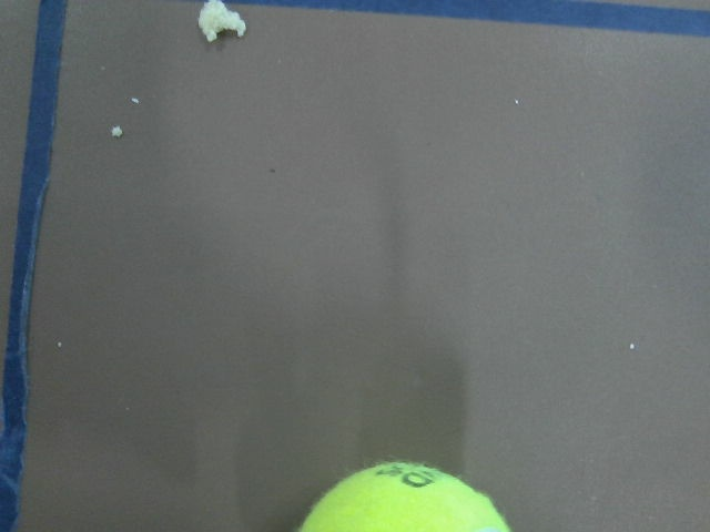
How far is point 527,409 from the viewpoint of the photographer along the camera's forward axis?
0.187 metres

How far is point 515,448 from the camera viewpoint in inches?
7.33

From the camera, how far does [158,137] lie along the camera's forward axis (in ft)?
0.617

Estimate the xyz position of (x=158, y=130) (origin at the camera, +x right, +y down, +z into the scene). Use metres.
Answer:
(-0.072, -0.051, 0.188)

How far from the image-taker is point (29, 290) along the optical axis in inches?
7.33

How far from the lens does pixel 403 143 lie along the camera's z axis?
0.619ft

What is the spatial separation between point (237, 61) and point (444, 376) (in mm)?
138

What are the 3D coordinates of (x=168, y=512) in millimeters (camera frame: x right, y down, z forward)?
(-67, 88, 185)

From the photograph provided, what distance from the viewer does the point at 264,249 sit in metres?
0.187

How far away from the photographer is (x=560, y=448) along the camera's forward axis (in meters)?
0.186

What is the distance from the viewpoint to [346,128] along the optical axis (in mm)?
189

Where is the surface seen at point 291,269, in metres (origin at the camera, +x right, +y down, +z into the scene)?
(-0.023, 0.001, 0.187)

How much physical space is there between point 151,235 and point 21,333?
0.058m

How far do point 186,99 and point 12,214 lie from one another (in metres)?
0.076

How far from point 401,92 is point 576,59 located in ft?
0.217

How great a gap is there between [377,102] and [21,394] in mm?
167

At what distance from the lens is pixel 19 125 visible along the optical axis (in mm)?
188

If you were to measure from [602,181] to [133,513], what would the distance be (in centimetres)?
20.9
